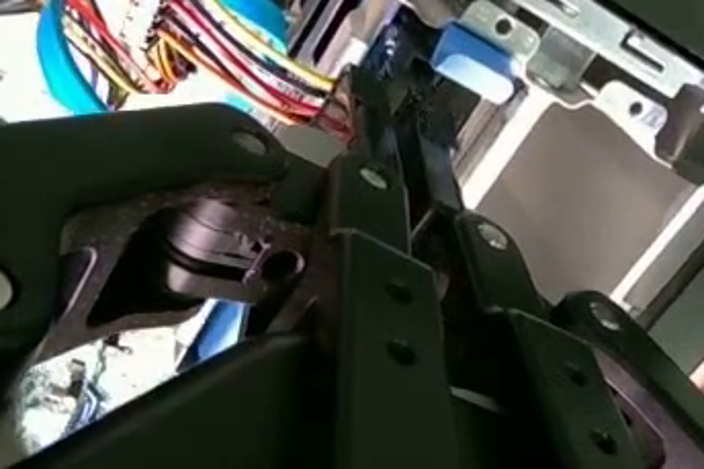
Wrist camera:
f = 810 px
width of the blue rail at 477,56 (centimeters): 1.1
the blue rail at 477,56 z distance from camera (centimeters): 16.1
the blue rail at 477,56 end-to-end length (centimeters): 1.8
